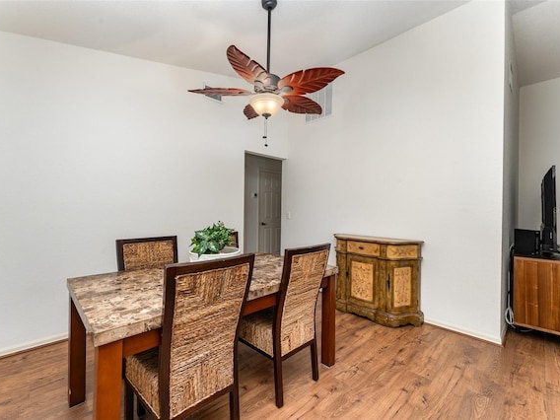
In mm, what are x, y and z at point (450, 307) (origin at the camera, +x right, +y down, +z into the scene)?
(1683, 962, 2740)

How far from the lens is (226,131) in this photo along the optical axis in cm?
365

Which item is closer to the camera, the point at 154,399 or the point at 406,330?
the point at 154,399

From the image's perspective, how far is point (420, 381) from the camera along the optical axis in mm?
1918

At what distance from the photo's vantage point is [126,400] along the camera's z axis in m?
1.42

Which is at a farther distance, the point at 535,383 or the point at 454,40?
the point at 454,40

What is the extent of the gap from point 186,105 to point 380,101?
232cm

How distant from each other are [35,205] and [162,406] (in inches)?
87.8

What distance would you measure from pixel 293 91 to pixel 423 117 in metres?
1.70

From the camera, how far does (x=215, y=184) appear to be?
11.7ft

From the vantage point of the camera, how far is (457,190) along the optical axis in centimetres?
270

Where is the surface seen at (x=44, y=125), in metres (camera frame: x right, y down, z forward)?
(-2.10, -0.75, 2.37)

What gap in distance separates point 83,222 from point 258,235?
311 cm

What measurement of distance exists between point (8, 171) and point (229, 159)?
86.4 inches

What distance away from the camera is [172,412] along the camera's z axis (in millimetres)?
1157

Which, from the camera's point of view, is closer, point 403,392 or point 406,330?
point 403,392

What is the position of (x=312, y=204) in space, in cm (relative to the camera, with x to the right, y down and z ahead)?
(47, -8, 406)

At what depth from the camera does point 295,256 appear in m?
1.60

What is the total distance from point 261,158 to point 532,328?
14.2 feet

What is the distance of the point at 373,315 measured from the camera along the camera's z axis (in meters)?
2.89

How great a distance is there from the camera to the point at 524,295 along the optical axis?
255 cm

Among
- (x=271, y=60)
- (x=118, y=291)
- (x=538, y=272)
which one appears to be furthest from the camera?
(x=271, y=60)

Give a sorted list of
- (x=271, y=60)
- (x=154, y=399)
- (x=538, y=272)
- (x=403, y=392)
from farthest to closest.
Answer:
(x=271, y=60) → (x=538, y=272) → (x=403, y=392) → (x=154, y=399)
